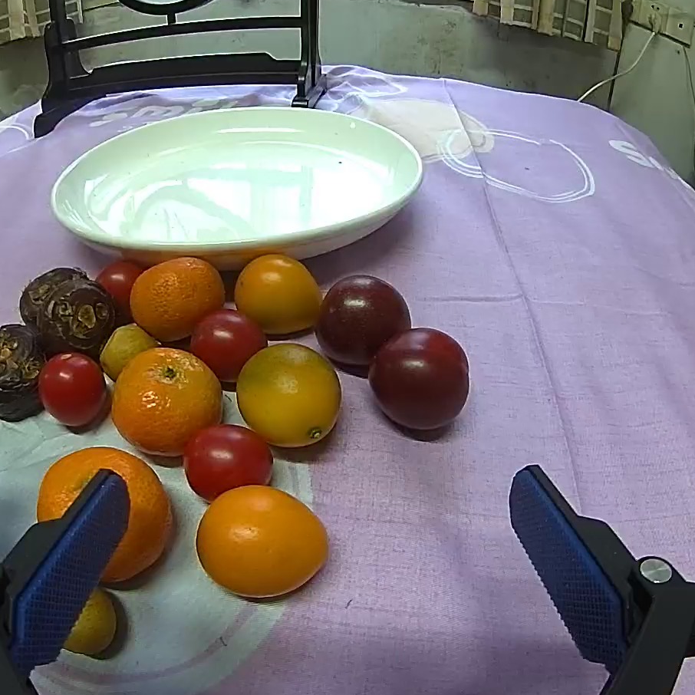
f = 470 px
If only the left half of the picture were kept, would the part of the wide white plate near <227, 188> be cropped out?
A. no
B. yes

A. no

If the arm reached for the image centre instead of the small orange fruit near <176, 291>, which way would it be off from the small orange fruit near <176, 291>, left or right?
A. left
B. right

B. right

